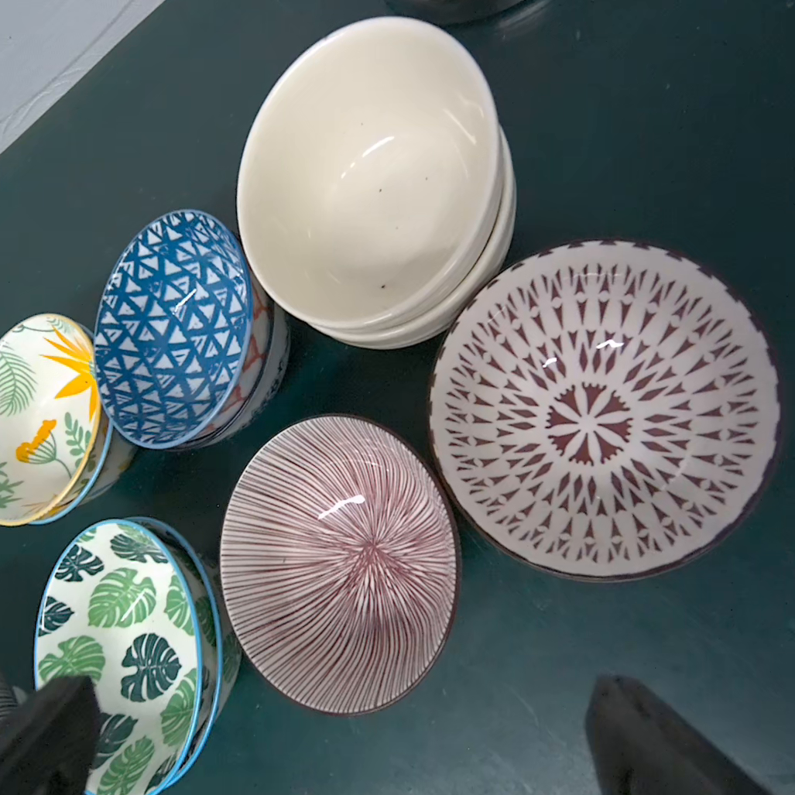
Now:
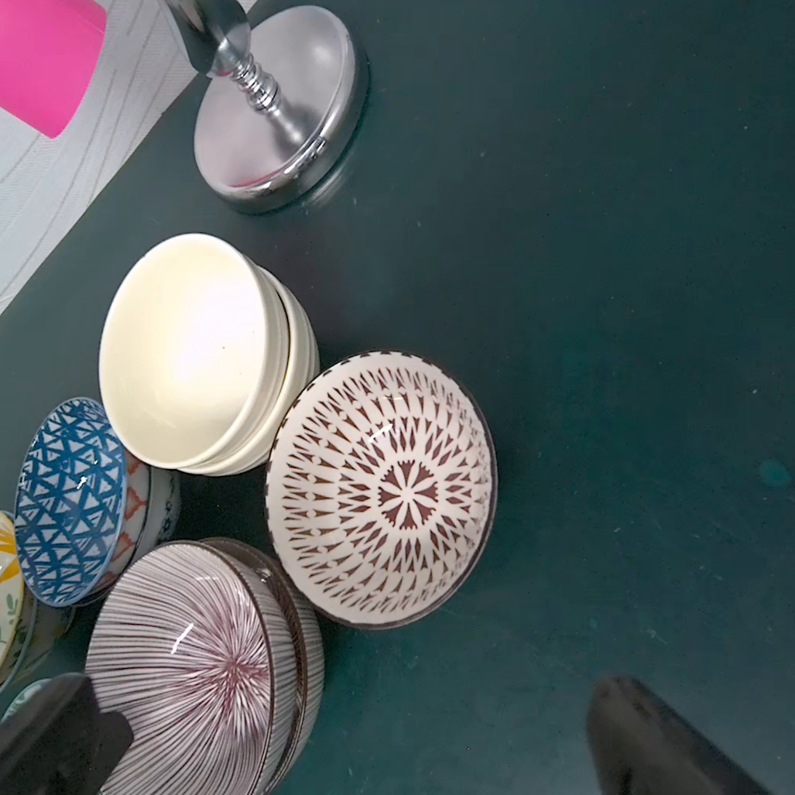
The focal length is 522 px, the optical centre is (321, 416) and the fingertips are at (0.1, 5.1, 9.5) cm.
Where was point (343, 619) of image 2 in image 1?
[509, 550]
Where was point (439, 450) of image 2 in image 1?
[647, 382]
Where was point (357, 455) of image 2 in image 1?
[532, 363]
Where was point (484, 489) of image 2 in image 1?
[736, 450]
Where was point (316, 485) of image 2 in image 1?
[479, 387]
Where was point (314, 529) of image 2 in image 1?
[471, 437]
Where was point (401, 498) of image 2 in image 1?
[578, 426]
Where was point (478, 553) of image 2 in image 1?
[728, 530]
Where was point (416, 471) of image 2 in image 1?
[606, 399]
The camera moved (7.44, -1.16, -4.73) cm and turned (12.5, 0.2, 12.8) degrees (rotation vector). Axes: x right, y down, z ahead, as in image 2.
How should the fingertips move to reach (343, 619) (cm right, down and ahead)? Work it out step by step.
Match in image 1: (509, 550)
Lens distortion: small
With the camera's turn undone = (509, 550) rotated by (-12.5, -0.2, -12.8) degrees = (561, 629)
Parallax in x = 561 - 343 = 218 px
Pixels from centre = 561 - 321 = 240 px
Depth = (focal length * move right - pixels from centre * move ahead) / parallax = (522 * 7.44 - 240 * (-4.73)) / 218 = (3883.68 - (-1135.2)) / 218 = 5018.88 / 218 = 23.0 cm
Right of the camera ~ 1.0 cm
Down from the camera ~ 8.4 cm
Offset = (right, down, depth) - fingertips = (1.0, 8.4, 23.0) - (0.1, 5.1, 9.5) = (0.9, 3.3, 13.5) cm
Would closing now pinch that exact spot? no
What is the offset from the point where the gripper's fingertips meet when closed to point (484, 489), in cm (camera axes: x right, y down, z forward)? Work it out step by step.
Match in image 1: (736, 450)
Lens distortion: small
With the camera's turn undone = (736, 450) rotated by (-12.5, -0.2, -12.8) degrees = (751, 470)
Parallax in x = 751 - 484 = 267 px
Pixels from centre = 751 - 321 = 430 px
Depth = (focal length * move right - pixels from centre * move ahead) / parallax = (522 * 7.44 - 430 * (-4.73)) / 267 = (3883.68 - (-2033.9)) / 267 = 5917.58 / 267 = 22.2 cm
Right of the camera ~ 6.9 cm
Down from the camera ~ 2.9 cm
Offset = (right, down, depth) - fingertips = (6.9, 2.9, 22.2) - (0.1, 5.1, 9.5) = (6.8, -2.2, 12.7) cm
Would closing now pinch that exact spot? no
